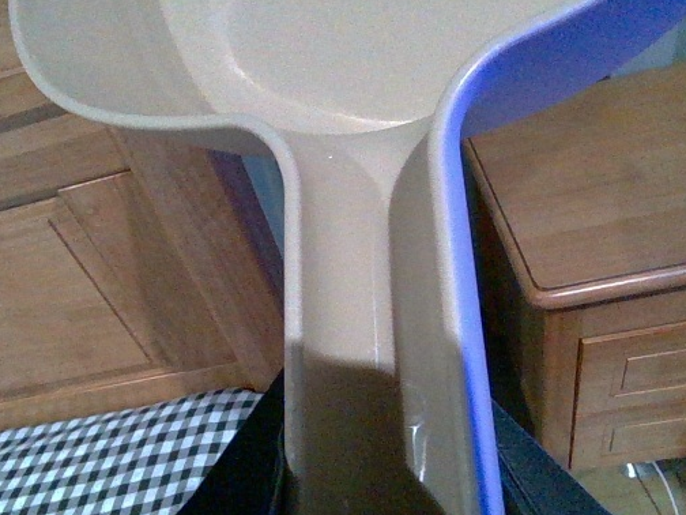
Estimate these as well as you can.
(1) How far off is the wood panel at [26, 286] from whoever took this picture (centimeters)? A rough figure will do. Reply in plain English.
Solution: The camera depth at the wood panel at [26, 286] is 47 centimeters.
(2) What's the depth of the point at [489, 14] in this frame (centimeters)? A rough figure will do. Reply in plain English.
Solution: The picture puts the point at [489, 14] at a depth of 16 centimeters.
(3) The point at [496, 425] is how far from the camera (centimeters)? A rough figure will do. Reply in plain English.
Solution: The estimated depth of the point at [496, 425] from the camera is 8 centimeters.
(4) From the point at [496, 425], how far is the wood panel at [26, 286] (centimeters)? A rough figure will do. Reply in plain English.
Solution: Straight-line distance, the point at [496, 425] to the wood panel at [26, 286]: 50 centimeters.
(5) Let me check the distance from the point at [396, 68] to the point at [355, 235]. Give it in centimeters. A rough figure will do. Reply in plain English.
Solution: The real-world distance between the point at [396, 68] and the point at [355, 235] is approximately 9 centimeters.
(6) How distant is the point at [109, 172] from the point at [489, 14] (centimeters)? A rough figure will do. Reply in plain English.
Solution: The straight-line distance between the point at [489, 14] and the point at [109, 172] is 33 centimeters.
